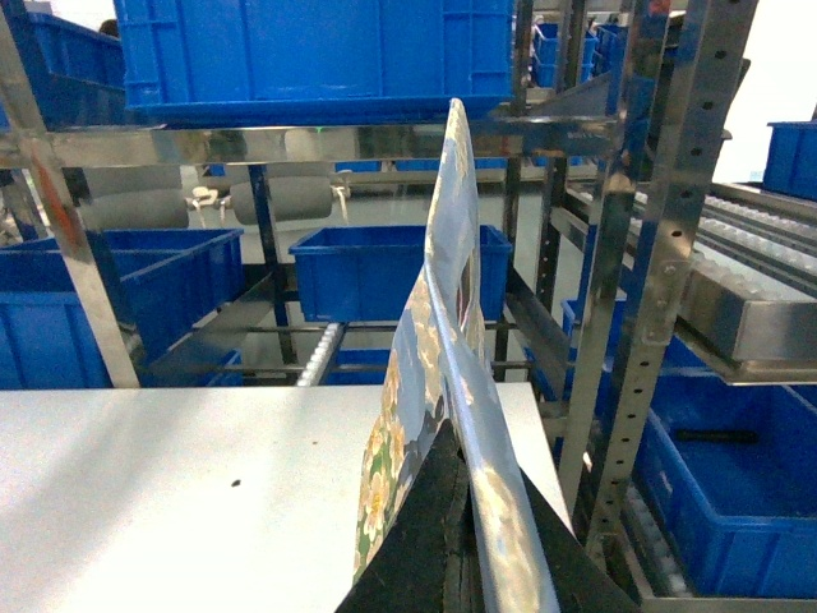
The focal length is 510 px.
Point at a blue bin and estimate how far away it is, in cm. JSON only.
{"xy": [211, 63], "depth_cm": 51.0}
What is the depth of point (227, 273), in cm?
130.2
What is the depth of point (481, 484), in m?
0.08
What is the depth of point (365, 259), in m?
1.07
